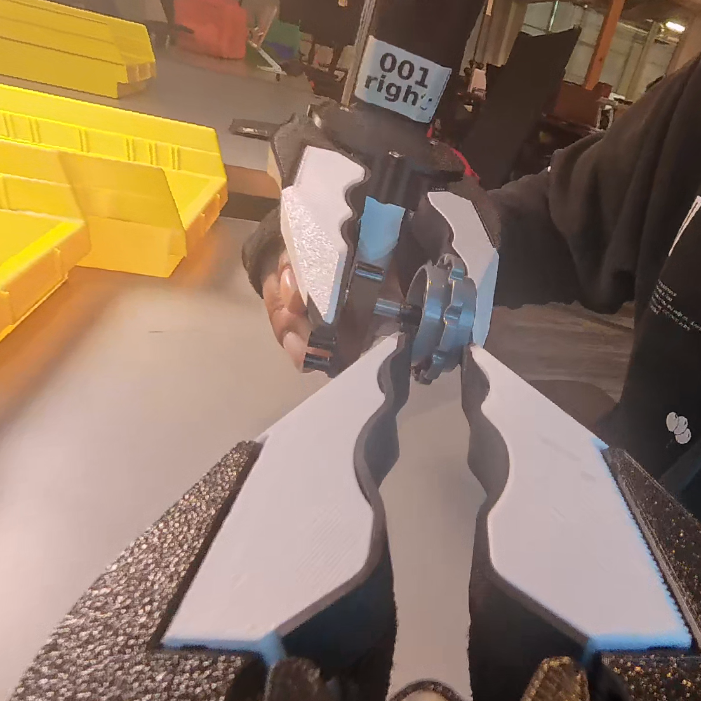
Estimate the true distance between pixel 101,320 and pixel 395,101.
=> approx 29.7 cm
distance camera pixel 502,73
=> Pixel 502,73 sits about 128.9 cm away.
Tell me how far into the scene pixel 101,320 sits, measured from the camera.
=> That's 44.4 cm.
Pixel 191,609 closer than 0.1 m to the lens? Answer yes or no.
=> yes
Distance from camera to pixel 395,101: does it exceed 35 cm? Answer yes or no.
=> no
